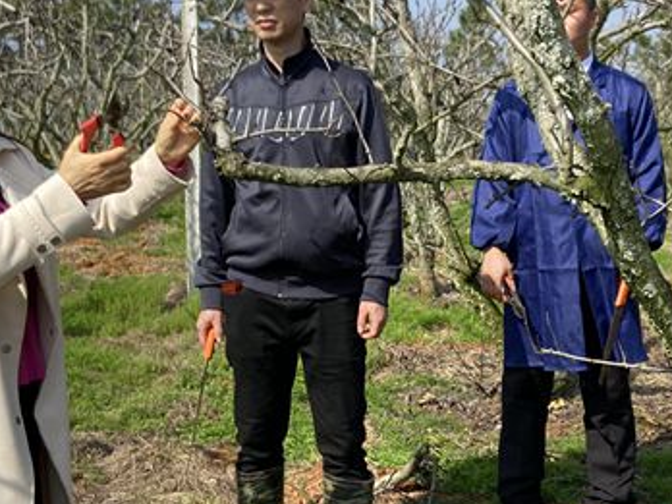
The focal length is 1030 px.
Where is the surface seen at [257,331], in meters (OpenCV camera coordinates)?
(-0.24, 0.25, 3.32)

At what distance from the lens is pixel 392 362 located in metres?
6.41

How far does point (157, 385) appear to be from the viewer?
20.8 ft

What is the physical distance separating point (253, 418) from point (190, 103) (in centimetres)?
139

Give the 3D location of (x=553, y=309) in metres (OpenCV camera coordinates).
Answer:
(0.81, 0.22, 3.79)

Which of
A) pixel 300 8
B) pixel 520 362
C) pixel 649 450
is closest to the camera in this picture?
pixel 300 8

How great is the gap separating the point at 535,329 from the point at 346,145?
1.12m

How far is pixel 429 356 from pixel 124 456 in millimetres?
2085

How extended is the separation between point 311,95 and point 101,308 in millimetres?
5484

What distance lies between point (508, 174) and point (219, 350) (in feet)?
16.1

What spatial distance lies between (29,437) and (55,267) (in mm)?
408

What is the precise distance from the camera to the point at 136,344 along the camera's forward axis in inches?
289

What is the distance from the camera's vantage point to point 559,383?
5645 millimetres

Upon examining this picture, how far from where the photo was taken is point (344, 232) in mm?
3233

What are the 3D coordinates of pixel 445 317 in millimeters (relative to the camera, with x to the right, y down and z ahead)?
(776, 464, 7302)

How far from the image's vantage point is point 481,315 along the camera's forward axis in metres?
6.66

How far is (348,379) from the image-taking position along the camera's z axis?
3268 mm

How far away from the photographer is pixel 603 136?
2.13 meters

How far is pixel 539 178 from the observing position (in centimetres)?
219

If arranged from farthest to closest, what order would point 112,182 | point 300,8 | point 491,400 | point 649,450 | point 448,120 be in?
point 448,120
point 491,400
point 649,450
point 300,8
point 112,182

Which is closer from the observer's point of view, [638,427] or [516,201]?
[516,201]

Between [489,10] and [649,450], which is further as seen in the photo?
[649,450]

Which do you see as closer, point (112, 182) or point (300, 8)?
point (112, 182)
